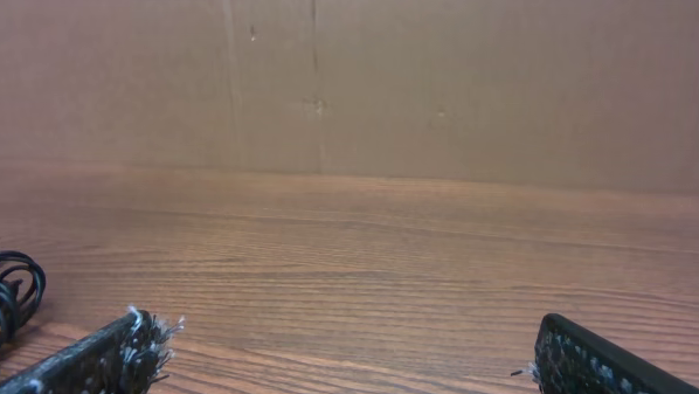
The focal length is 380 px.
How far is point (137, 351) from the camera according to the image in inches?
3.25

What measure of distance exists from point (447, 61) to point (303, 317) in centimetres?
40.7

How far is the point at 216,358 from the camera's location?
310 mm

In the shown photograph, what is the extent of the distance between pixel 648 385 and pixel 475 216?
1.518 feet

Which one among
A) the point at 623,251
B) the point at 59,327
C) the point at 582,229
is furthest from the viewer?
the point at 582,229

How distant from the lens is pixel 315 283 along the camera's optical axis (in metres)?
0.392

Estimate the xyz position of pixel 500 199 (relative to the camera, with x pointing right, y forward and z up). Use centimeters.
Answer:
(22.1, 55.1, -0.3)

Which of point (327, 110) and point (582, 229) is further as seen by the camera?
point (327, 110)

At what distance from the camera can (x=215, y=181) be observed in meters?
0.629

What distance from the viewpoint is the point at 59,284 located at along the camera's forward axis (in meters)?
0.400

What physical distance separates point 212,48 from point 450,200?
0.438 m

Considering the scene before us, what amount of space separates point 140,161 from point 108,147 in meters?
0.067

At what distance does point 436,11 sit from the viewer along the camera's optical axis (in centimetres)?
51.9

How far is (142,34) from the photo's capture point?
0.605 metres

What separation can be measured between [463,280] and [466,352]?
0.312 ft

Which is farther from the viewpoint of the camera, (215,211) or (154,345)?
(215,211)

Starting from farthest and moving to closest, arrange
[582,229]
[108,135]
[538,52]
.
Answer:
[108,135]
[538,52]
[582,229]

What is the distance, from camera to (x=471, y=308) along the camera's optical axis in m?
0.355

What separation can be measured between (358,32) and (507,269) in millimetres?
383

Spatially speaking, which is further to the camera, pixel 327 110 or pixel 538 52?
pixel 327 110

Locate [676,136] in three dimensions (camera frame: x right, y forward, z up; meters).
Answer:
(0.468, 0.531, 0.087)

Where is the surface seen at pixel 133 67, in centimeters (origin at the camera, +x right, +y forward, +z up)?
(-36.1, 63.1, 21.7)

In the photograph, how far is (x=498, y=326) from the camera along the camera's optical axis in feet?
1.095
